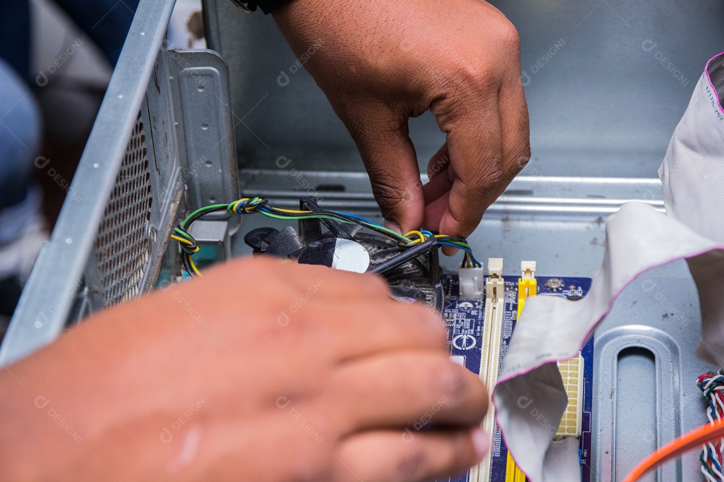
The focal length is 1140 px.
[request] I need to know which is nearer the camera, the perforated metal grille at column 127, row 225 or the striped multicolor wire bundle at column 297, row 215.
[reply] the perforated metal grille
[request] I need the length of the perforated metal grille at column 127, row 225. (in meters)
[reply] 0.09 m
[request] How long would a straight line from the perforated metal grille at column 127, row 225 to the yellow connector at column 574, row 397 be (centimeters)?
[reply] 23 cm
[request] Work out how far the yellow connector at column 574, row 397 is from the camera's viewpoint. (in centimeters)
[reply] 57 cm
